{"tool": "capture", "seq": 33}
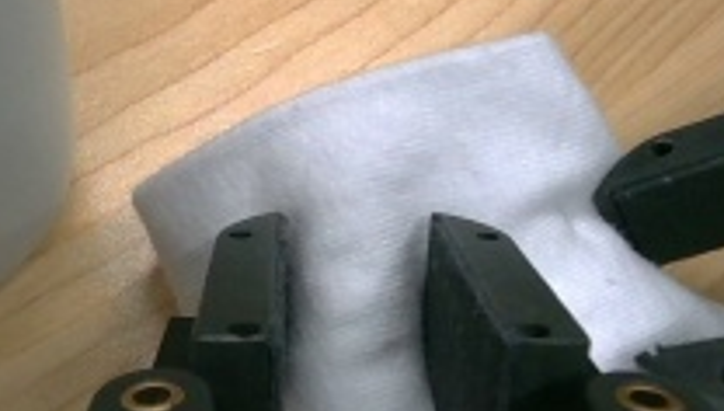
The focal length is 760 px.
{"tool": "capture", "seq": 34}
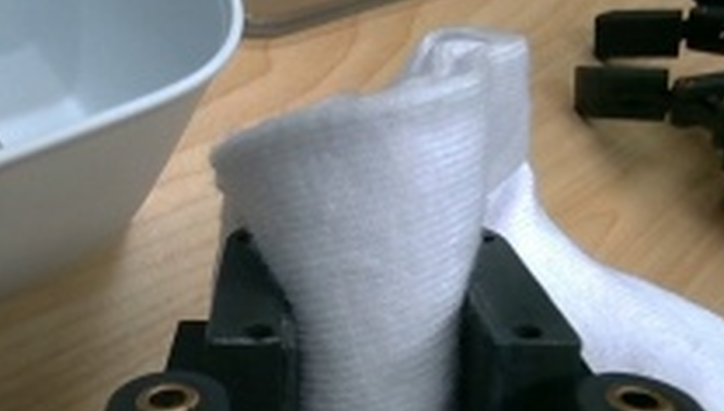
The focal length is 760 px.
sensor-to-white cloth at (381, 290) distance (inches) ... 3.3
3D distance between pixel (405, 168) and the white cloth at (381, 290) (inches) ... 0.5
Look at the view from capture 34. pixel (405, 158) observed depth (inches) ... 3.3
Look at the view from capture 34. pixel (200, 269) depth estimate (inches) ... 12.4
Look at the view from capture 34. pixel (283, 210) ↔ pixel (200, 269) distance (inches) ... 9.4
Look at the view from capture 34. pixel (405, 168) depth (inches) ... 3.3
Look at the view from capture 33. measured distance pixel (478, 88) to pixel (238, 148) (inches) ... 2.2
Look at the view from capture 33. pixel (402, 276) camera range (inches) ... 5.9
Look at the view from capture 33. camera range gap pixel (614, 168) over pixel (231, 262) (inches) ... 3.5
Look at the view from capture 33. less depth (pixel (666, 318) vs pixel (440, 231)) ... pixel (440, 231)
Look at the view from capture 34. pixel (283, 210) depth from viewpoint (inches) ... 3.4
